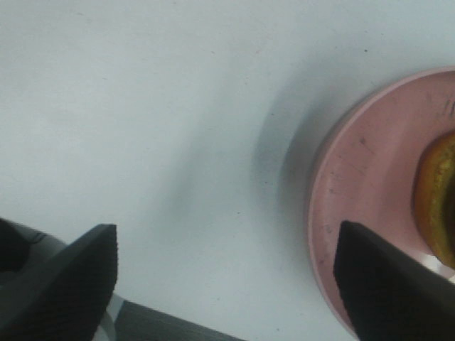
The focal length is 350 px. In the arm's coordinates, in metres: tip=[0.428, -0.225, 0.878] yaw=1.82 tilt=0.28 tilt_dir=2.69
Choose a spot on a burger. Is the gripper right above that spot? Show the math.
Burger: pixel (436, 206)
Going straight down, the gripper lands at: (189, 174)
Offset right in the picture ~ 0.162 m
Offset up in the picture ~ -0.019 m
Picture right, in the arm's axes = (cos(yaw), sin(yaw)) = (cos(1.82), sin(1.82)) = (-0.247, 0.969)
Picture up, in the arm's axes = (-sin(yaw), cos(yaw)) = (-0.969, -0.247)
Move = offset right * picture right + offset up * picture up = 0.162 * (-0.247, 0.969) + (-0.019) * (-0.969, -0.247) = (-0.022, 0.162) m
Goal = tip + move = (0.428, -0.225) + (-0.022, 0.162) = (0.406, -0.063) m
Distance to move = sqrt((-0.022)**2 + 0.162**2) = 0.163 m
Lined up (within 0.02 m)? 0.163 >= 0.02, so no
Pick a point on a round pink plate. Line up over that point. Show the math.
Round pink plate: pixel (355, 206)
Going straight down, the gripper lands at: (189, 174)
Offset right in the picture ~ 0.121 m
Offset up in the picture ~ -0.025 m
Picture right, in the arm's axes = (cos(yaw), sin(yaw)) = (cos(1.82), sin(1.82)) = (-0.247, 0.969)
Picture up, in the arm's axes = (-sin(yaw), cos(yaw)) = (-0.969, -0.247)
Move = offset right * picture right + offset up * picture up = 0.121 * (-0.247, 0.969) + (-0.025) * (-0.969, -0.247) = (-0.006, 0.123) m
Goal = tip + move = (0.428, -0.225) + (-0.006, 0.123) = (0.422, -0.102) m
Distance to move = sqrt((-0.006)**2 + 0.123**2) = 0.123 m
Lined up to begin with (within 0.02 m)? 0.123 >= 0.02, so no
